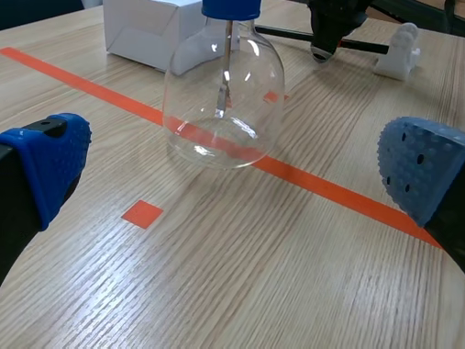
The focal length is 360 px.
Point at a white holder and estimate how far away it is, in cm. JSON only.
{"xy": [394, 64], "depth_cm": 44.1}
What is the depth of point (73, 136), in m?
0.102
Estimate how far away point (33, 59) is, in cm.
43.4
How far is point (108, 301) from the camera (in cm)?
18.4
